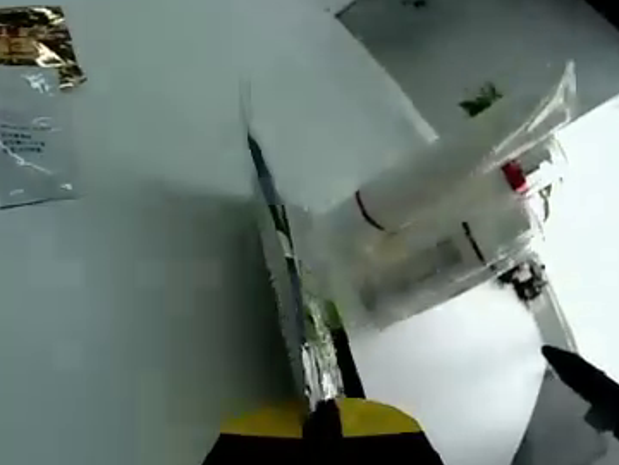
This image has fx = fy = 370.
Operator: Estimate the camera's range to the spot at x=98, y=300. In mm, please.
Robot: 102 millimetres
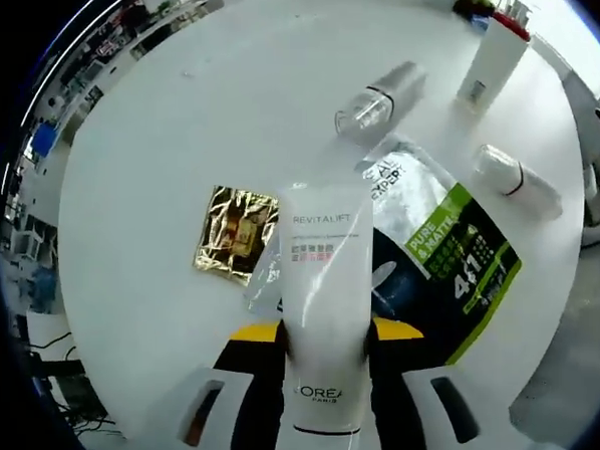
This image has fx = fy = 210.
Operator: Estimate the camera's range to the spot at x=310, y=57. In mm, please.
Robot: 204 millimetres
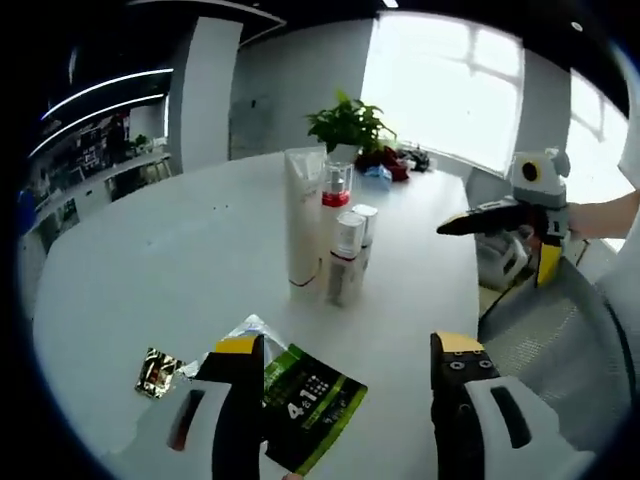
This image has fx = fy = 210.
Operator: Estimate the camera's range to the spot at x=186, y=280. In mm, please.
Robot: 260 millimetres
